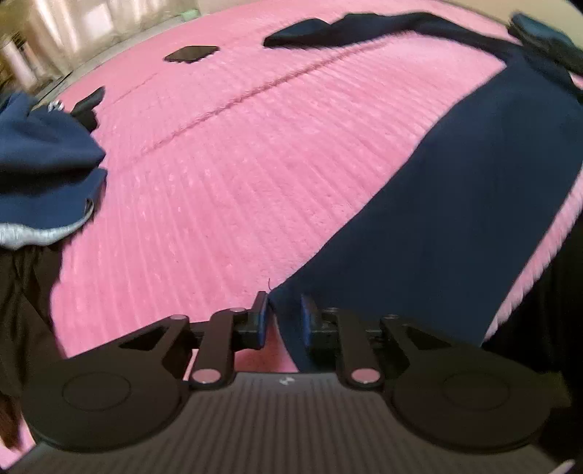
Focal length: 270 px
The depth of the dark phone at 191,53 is nineteen inches.
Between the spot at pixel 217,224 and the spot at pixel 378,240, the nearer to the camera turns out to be the spot at pixel 378,240.
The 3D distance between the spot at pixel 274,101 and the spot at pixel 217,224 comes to seven inches.
